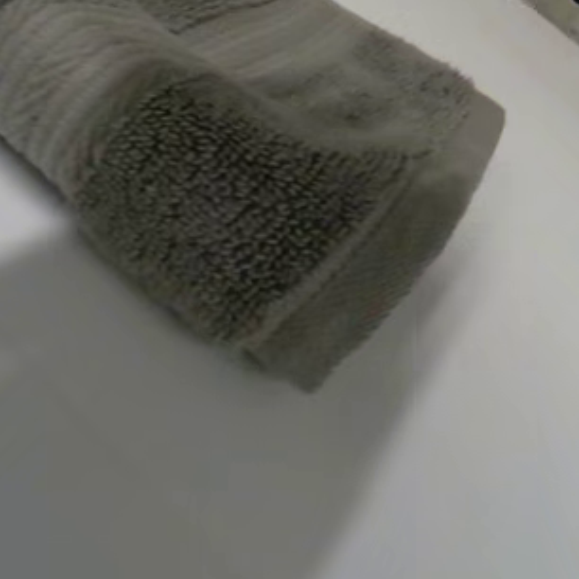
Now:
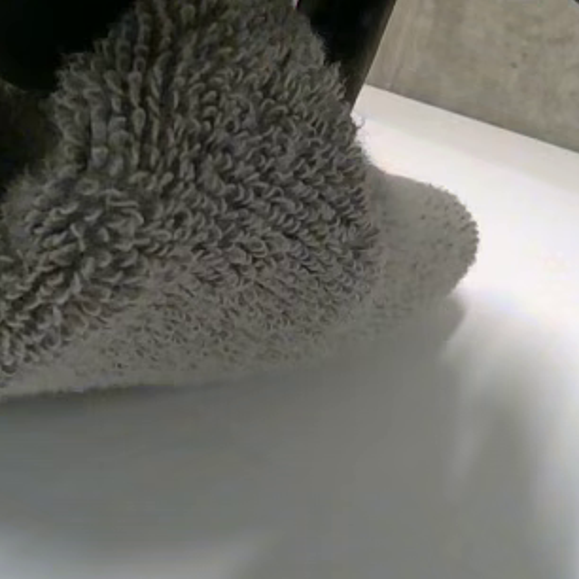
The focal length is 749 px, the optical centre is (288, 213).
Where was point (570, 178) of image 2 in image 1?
out of view
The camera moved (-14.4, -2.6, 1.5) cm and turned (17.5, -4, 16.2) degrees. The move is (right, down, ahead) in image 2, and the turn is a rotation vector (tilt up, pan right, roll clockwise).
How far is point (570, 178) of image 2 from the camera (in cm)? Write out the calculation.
Same point in image 1: out of view, so can't triangulate
Depth ≈ 55.6 cm
